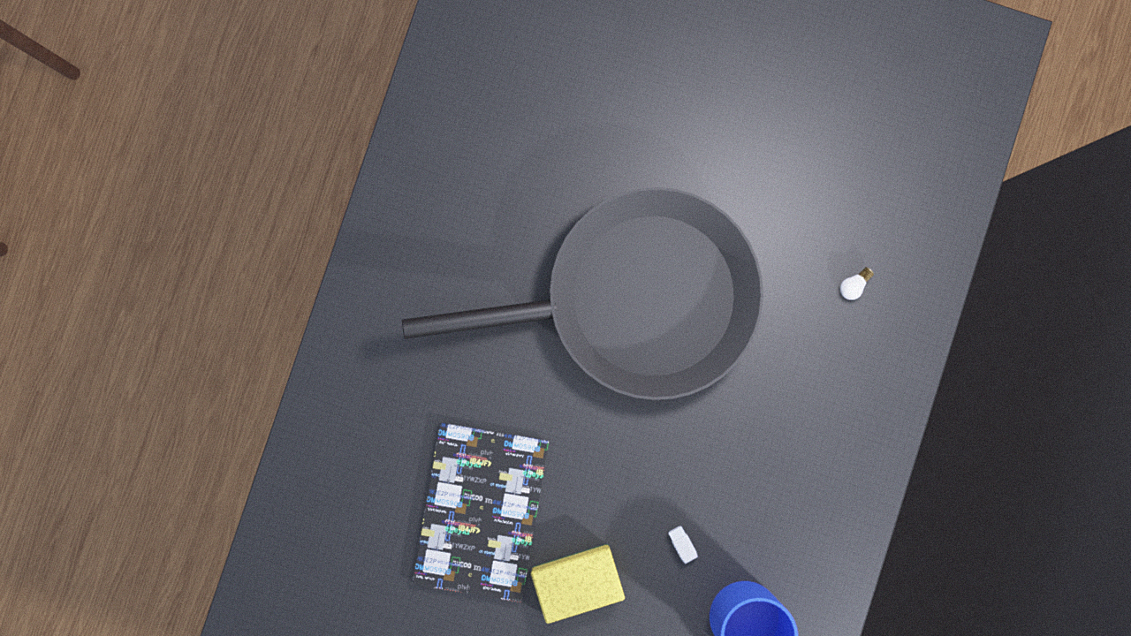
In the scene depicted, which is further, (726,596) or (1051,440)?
(1051,440)

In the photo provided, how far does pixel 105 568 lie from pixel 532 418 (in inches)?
50.61

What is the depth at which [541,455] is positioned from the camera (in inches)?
49.58

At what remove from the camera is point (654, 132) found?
1288 millimetres

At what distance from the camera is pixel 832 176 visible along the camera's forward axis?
1285 mm

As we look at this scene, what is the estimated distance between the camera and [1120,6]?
2203mm

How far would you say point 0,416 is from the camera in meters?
2.163

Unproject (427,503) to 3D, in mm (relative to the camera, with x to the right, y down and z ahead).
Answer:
(-158, 213, 1257)

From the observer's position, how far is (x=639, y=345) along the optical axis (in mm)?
1272

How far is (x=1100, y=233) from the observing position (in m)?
1.537

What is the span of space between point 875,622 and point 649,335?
938 millimetres

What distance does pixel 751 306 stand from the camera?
1245 millimetres

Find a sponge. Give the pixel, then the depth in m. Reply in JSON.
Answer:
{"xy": [577, 583], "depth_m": 1.227}

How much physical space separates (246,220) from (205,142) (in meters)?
0.178

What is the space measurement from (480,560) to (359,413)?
0.219 meters

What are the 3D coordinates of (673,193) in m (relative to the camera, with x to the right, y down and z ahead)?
(0.123, -0.141, 1.243)

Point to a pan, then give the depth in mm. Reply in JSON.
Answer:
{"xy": [642, 295], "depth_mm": 1275}
